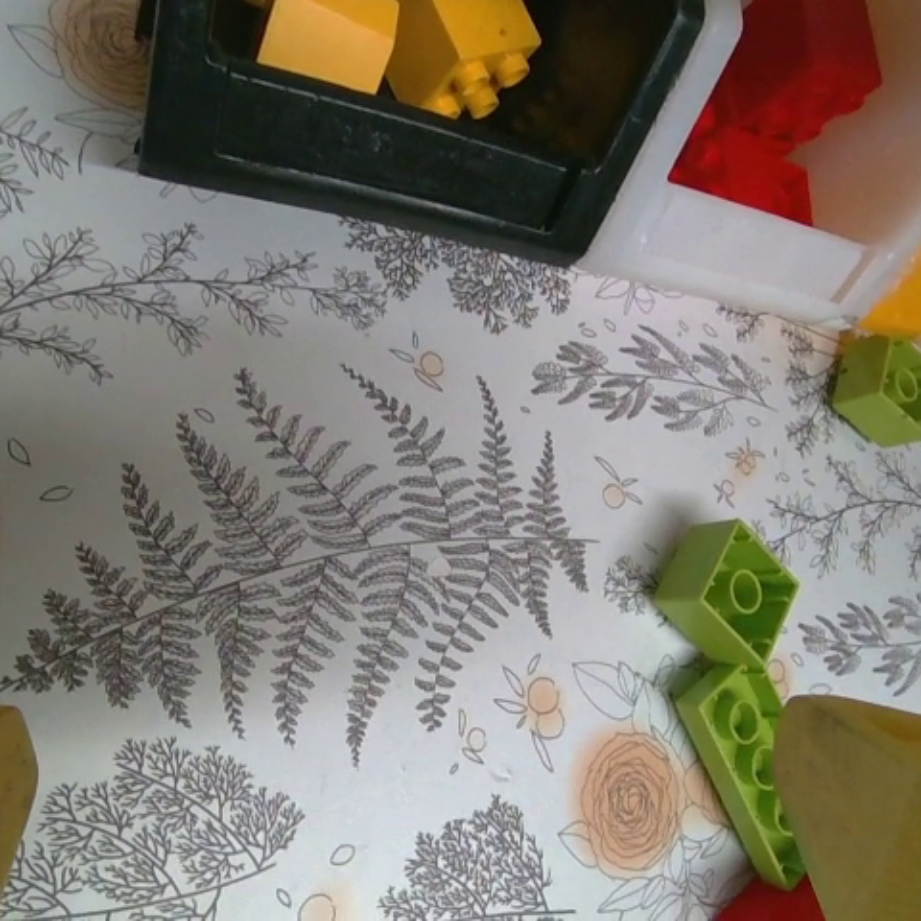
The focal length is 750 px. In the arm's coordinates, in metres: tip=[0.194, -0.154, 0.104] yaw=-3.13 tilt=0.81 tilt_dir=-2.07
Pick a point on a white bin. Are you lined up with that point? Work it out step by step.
White bin: at (766, 261)
Spot straight below the gripper: (221, 691)
Error right in the picture ≈ 0.154 m
Error up in the picture ≈ 0.123 m
Picture right, in the arm's axes = (cos(yaw), sin(yaw)) = (cos(-3.13), sin(-3.13)) = (-1.000, -0.012)
Picture up, in the arm's axes = (-sin(yaw), cos(yaw)) = (0.012, -1.000)
Move = error right · picture right + error up · picture up = 0.154 · (-1.000, -0.012) + 0.123 · (0.012, -1.000) = (-0.153, -0.125) m
New position = tip + move = (0.194, -0.154) + (-0.153, -0.125) = (0.041, -0.279) m
Distance to move = √((-0.153)² + (-0.125)²) = 0.198 m
Lined up (within 0.02 m)? 0.198 ≥ 0.02, so no
